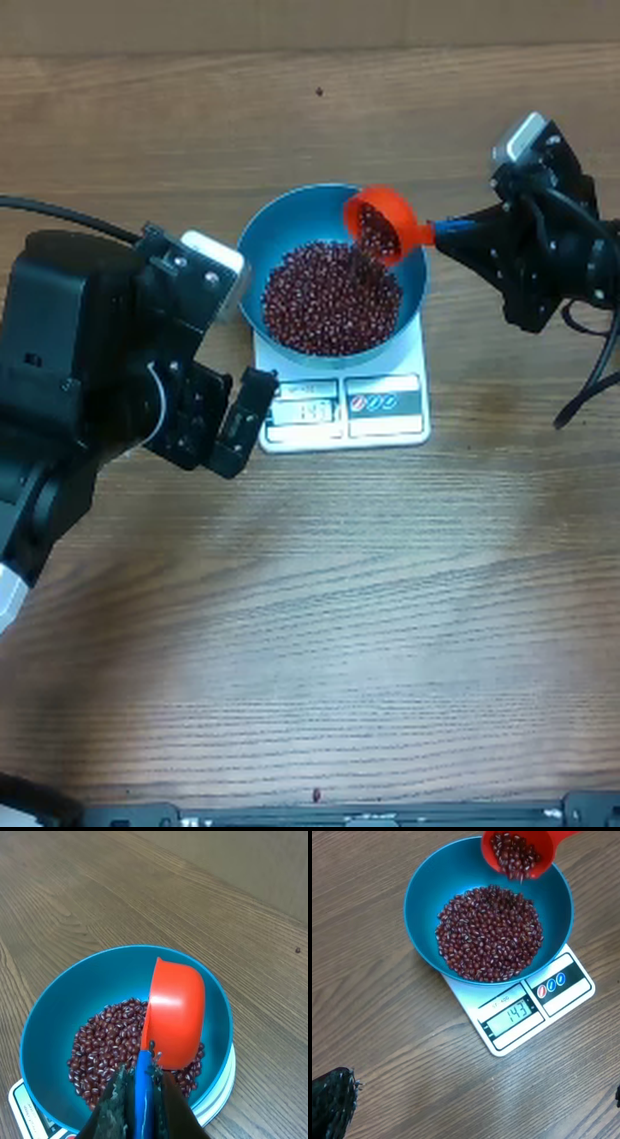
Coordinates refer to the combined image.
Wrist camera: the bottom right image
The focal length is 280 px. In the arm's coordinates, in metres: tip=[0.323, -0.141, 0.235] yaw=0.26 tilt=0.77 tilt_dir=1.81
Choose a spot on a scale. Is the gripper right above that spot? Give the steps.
Scale: at (564, 989)
Where the gripper would land: (485, 1078)
Gap right in the image ≈ 0.094 m
Gap up in the image ≈ 0.104 m
Image right, in the arm's axes = (cos(yaw), sin(yaw)) = (cos(0.26), sin(0.26)) = (0.966, 0.257)
Image up, in the arm's axes = (-sin(yaw), cos(yaw)) = (-0.257, 0.966)
Move = gap right × image right + gap up × image up = 0.094 × (0.966, 0.257) + 0.104 × (-0.257, 0.966) = (0.064, 0.125) m
New position = tip + move = (0.323, -0.141) + (0.064, 0.125) = (0.387, -0.016) m
Length of the move = √(0.064² + 0.125²) = 0.140 m
Lined up (within 0.02 m)? 0.140 ≥ 0.02, so no
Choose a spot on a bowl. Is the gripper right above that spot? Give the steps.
Bowl: at (421, 900)
Where the gripper would land: (485, 1078)
Gap right in the image ≈ -0.072 m
Gap up in the image ≈ 0.184 m
Image right, in the arm's axes = (cos(yaw), sin(yaw)) = (cos(0.26), sin(0.26)) = (0.966, 0.257)
Image up, in the arm's axes = (-sin(yaw), cos(yaw)) = (-0.257, 0.966)
Move = gap right × image right + gap up × image up = -0.072 × (0.966, 0.257) + 0.184 × (-0.257, 0.966) = (-0.117, 0.159) m
New position = tip + move = (0.323, -0.141) + (-0.117, 0.159) = (0.206, 0.018) m
Length of the move = √((-0.117)² + 0.159²) = 0.197 m
Lined up (within 0.02 m)? 0.197 ≥ 0.02, so no
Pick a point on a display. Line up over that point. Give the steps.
Display: at (511, 1012)
Where the gripper would land: (485, 1078)
Gap right in the image ≈ 0.029 m
Gap up in the image ≈ 0.075 m
Image right, in the arm's axes = (cos(yaw), sin(yaw)) = (cos(0.26), sin(0.26)) = (0.966, 0.257)
Image up, in the arm's axes = (-sin(yaw), cos(yaw)) = (-0.257, 0.966)
Move = gap right × image right + gap up × image up = 0.029 × (0.966, 0.257) + 0.075 × (-0.257, 0.966) = (0.009, 0.080) m
New position = tip + move = (0.323, -0.141) + (0.009, 0.080) = (0.332, -0.061) m
Length of the move = √(0.009² + 0.080²) = 0.081 m
Already lined up (within 0.02 m)? 0.081 ≥ 0.02, so no
